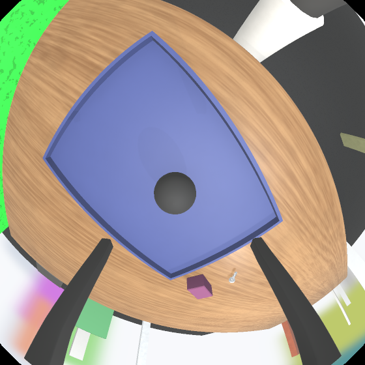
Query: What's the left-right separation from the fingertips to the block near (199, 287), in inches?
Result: right 1.1 inches
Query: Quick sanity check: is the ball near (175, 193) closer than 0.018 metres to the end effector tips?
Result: no
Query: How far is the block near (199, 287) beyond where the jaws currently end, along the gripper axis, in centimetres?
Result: about 4.6 centimetres
